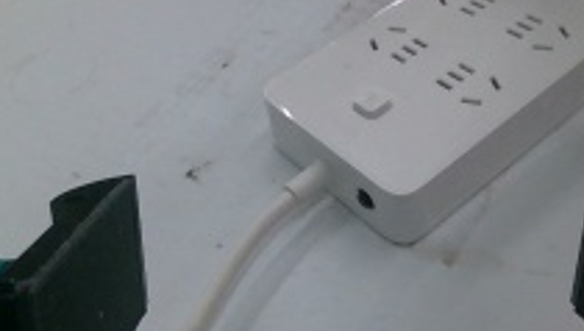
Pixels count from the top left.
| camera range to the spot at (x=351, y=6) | 33.7 cm |
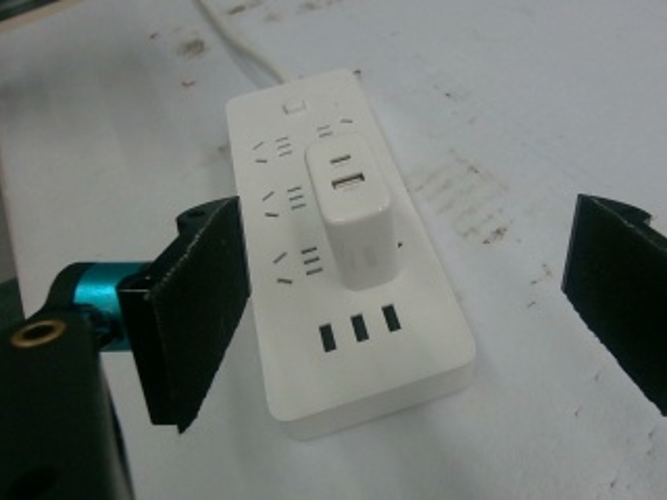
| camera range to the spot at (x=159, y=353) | 7.7 cm |
